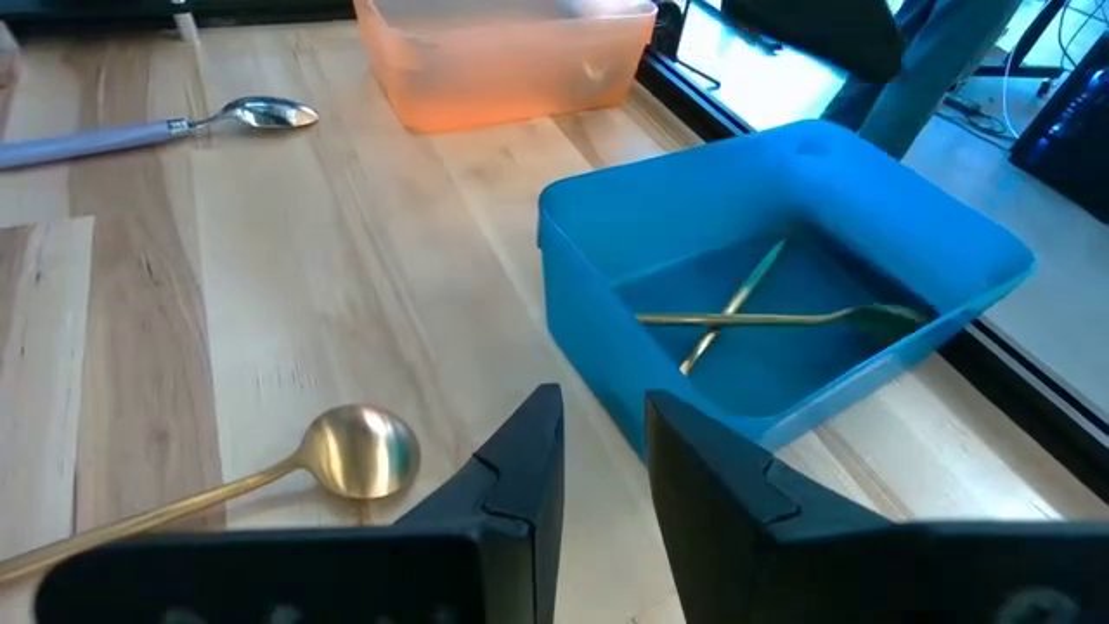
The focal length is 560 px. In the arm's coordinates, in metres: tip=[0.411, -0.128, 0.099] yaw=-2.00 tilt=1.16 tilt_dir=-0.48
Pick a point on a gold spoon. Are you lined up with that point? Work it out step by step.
Gold spoon: at (356, 453)
Going straight down, the gripper lands at: (561, 600)
Gap right in the image ≈ -0.075 m
Gap up in the image ≈ 0.043 m
Image right, in the arm's axes = (cos(yaw), sin(yaw)) = (cos(-2.00), sin(-2.00)) = (-0.416, -0.909)
Image up, in the arm's axes = (-sin(yaw), cos(yaw)) = (0.909, -0.416)
Move = gap right × image right + gap up × image up = -0.075 × (-0.416, -0.909) + 0.043 × (0.909, -0.416) = (0.070, 0.050) m
Goal = tip + move = (0.411, -0.128) + (0.070, 0.050) = (0.481, -0.078) m
Length of the move = √(0.070² + 0.050²) = 0.086 m
Lined up (within 0.02 m)? 0.086 ≥ 0.02, so no
